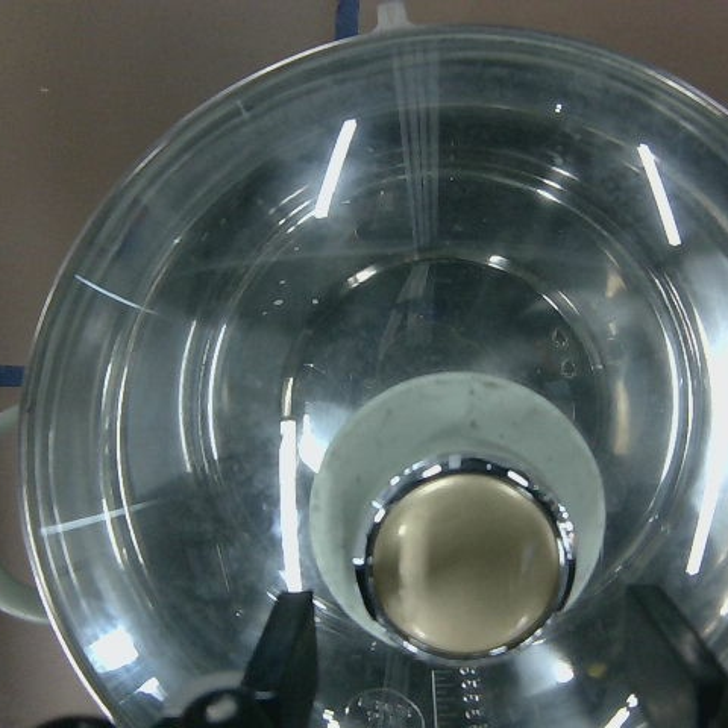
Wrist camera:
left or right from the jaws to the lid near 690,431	right
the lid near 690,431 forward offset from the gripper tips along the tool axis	8.3 centimetres
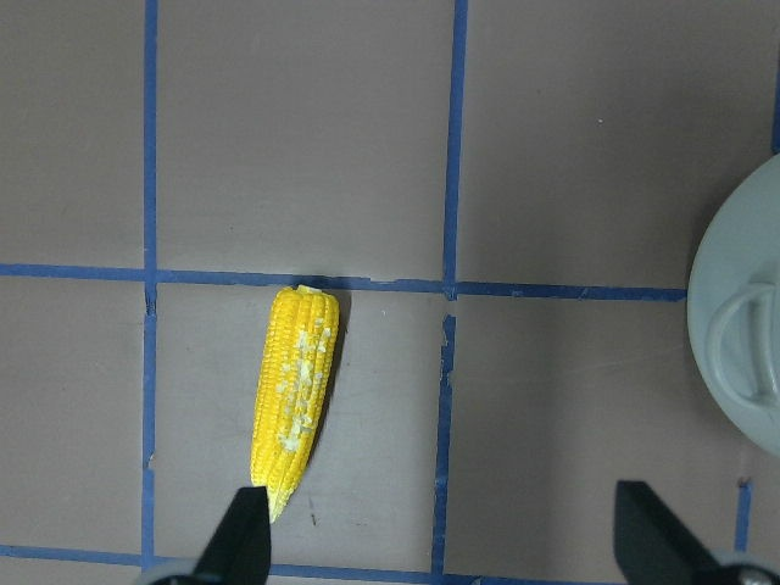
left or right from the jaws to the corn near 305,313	left
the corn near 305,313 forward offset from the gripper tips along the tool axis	24.6 centimetres
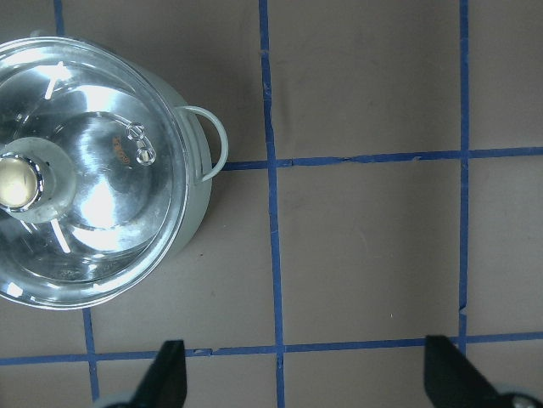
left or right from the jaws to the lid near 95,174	left
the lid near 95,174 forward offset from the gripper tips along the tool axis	27.5 centimetres
